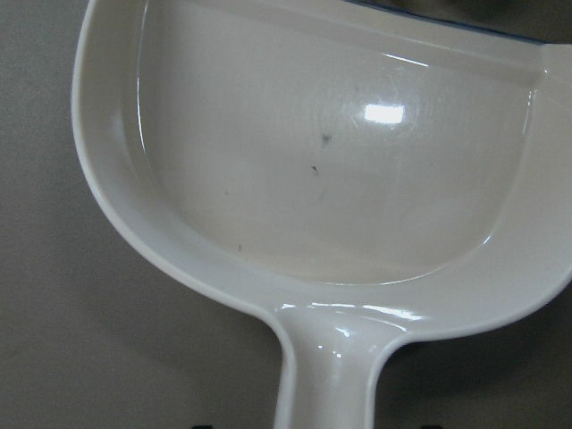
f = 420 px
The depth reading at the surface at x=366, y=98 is 0.215 meters.
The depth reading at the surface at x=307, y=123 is 0.209 meters.
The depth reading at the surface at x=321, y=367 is 0.143 meters.
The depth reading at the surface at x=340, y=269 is 0.200 meters.
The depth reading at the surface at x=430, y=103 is 0.219 meters.
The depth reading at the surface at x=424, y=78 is 0.220 meters.
